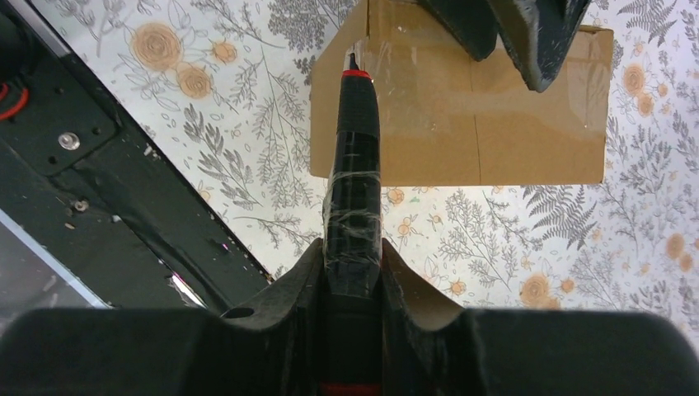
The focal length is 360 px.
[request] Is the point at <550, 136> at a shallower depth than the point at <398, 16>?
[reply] Nope.
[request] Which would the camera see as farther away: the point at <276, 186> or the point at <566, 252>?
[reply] The point at <566, 252>.
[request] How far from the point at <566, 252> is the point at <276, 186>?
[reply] 39.0 cm.
